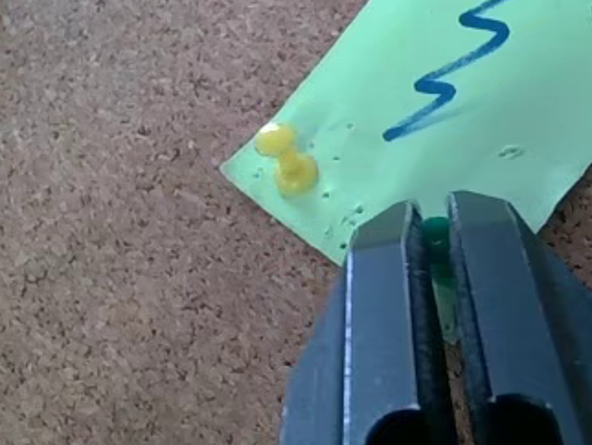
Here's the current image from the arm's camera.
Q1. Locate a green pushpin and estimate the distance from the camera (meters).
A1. (438, 232), 0.101 m

